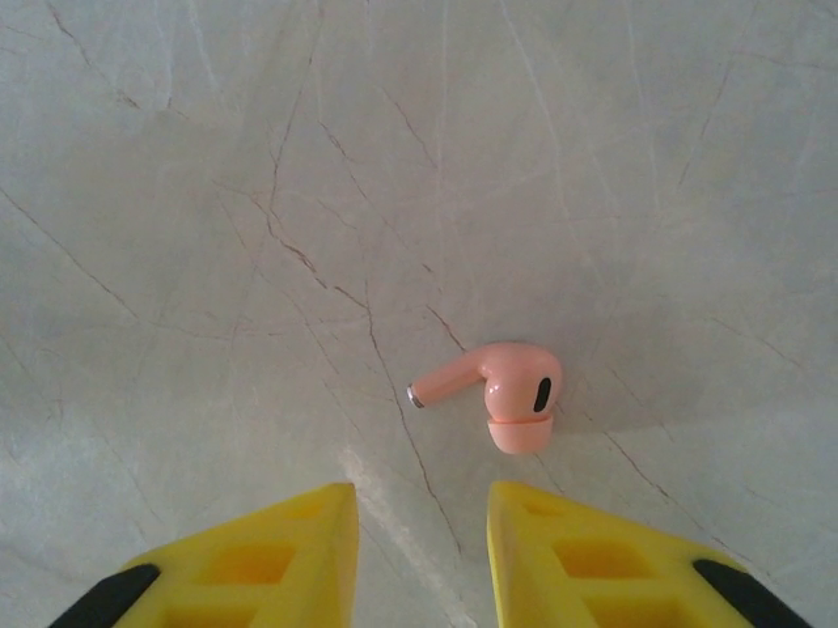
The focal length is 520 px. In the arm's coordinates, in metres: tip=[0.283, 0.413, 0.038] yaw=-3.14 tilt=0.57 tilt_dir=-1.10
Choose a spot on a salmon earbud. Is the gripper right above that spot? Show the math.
Salmon earbud: pixel (508, 391)
Spot straight below the gripper: (450, 475)
Error right in the image ≈ 0.015 m
Error up in the image ≈ 0.020 m
Image right, in the arm's axes = (cos(yaw), sin(yaw)) = (cos(-3.14), sin(-3.14)) = (-1.000, -0.002)
Image up, in the arm's axes = (-sin(yaw), cos(yaw)) = (0.002, -1.000)
Move = error right * image right + error up * image up = 0.015 * (-1.000, -0.002) + 0.020 * (0.002, -1.000) = (-0.015, -0.020) m
Goal = tip + move = (0.283, 0.413) + (-0.015, -0.020) = (0.268, 0.393) m
Distance to move = sqrt((-0.015)^2 + (-0.020)^2) = 0.025 m
Lined up (within 0.02 m)? 0.025 >= 0.02, so no
